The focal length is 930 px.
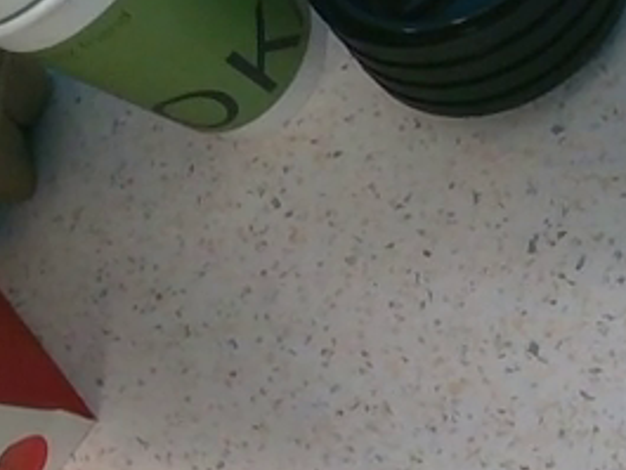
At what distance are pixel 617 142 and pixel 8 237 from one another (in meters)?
0.260

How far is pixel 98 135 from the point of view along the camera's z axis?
1.296ft

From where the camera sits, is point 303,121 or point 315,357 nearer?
point 315,357

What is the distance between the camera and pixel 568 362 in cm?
25.8

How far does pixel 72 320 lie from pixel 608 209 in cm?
21.4

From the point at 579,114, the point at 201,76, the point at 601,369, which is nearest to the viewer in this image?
the point at 601,369

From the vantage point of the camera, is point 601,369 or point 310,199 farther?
point 310,199

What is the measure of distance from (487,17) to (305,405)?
134mm

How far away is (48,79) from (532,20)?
238mm

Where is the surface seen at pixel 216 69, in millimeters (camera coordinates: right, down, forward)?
(-30, -50, 301)

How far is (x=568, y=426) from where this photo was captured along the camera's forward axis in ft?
0.828

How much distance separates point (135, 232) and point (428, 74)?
151 mm

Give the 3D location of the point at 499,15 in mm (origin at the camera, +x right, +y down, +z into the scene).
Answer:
(48, -56, 244)

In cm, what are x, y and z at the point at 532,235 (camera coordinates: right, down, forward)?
(6.6, 0.0, 27.7)

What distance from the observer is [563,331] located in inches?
10.32

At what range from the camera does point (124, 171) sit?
38.0 cm

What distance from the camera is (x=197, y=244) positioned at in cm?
34.8

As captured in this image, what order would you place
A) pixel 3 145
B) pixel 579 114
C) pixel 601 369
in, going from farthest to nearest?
pixel 3 145 → pixel 579 114 → pixel 601 369

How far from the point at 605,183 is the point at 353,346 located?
0.093 meters

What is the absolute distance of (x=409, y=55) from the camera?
0.848ft

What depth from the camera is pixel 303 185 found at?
1.079 feet

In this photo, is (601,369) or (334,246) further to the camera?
(334,246)

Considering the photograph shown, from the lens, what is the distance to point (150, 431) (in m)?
0.334
